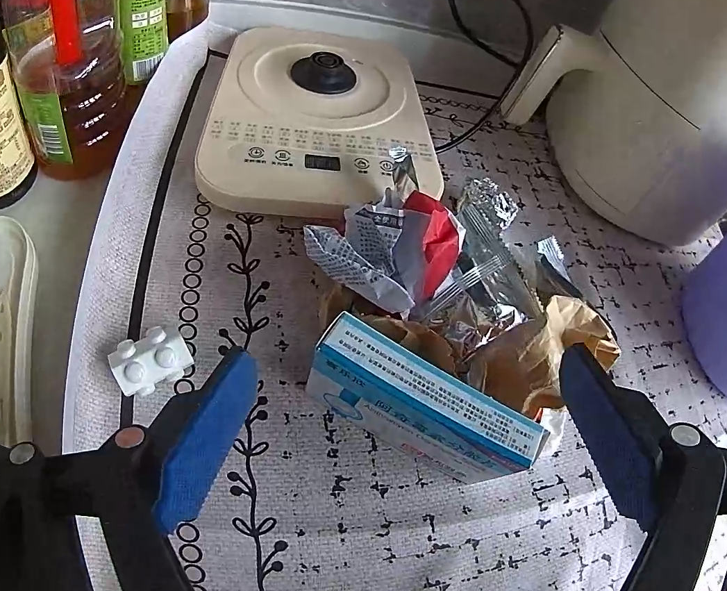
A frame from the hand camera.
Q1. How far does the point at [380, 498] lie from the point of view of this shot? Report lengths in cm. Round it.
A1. 20 centimetres

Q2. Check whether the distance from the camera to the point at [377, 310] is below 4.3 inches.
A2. No

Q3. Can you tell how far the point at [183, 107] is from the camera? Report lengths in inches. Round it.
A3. 12 inches

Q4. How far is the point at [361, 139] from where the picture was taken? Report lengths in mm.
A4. 293 millimetres

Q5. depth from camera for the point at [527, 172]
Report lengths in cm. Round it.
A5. 37 centimetres

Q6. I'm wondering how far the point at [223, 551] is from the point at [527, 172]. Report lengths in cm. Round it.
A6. 38 centimetres

